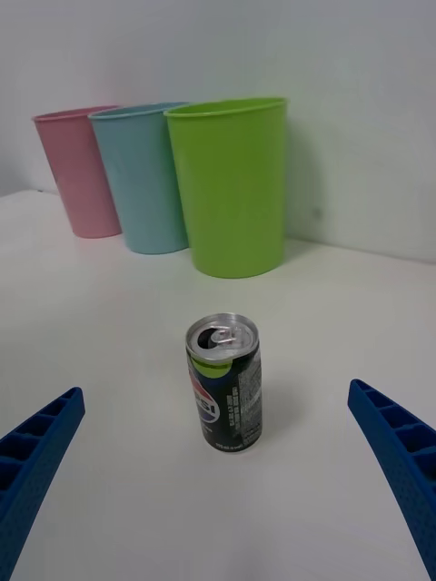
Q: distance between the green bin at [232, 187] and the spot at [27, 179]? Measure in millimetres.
It comes to 878 millimetres.

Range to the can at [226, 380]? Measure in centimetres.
24.1 centimetres.

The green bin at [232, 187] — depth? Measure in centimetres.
45.4 centimetres, roughly.

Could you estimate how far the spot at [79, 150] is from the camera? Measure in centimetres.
I'd say 61.3 centimetres.

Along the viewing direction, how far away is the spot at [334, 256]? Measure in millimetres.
Estimated at 549 millimetres.

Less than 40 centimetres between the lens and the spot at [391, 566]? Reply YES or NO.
YES

